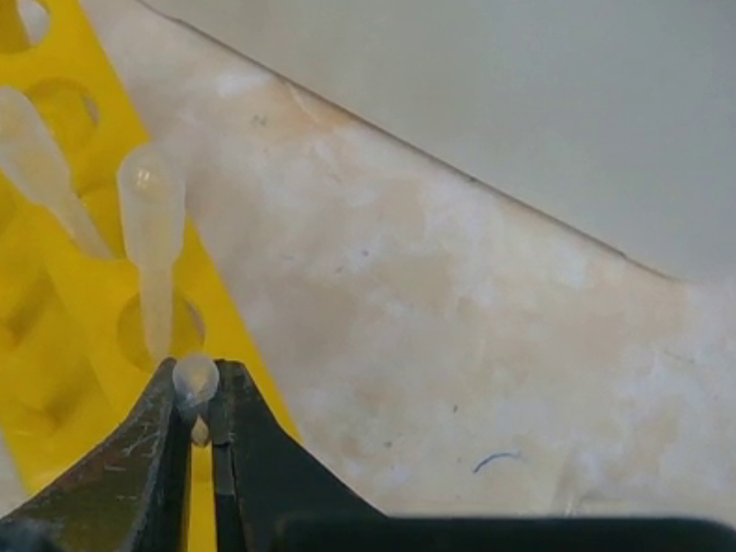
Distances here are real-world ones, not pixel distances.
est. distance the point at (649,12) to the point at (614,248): 14.1 centimeters.
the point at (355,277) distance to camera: 30.7 centimeters.
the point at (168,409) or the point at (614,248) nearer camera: The point at (168,409).
